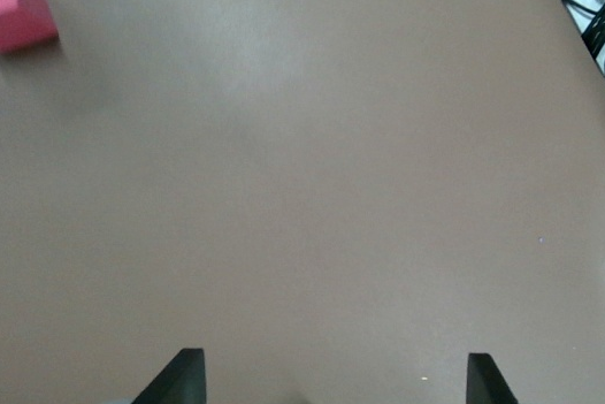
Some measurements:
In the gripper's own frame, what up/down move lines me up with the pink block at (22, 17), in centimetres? The gripper should go 21.0 centimetres up.
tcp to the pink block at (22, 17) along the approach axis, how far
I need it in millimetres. 250 millimetres along the approach axis.
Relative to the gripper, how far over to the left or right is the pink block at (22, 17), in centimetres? Probably 29.6 centimetres left.
